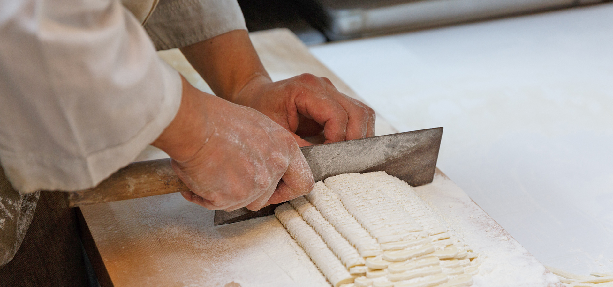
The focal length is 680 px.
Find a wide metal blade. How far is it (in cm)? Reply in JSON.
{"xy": [364, 158], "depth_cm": 64.5}
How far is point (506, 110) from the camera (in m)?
0.945
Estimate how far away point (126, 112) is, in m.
0.478
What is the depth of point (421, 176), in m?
0.687
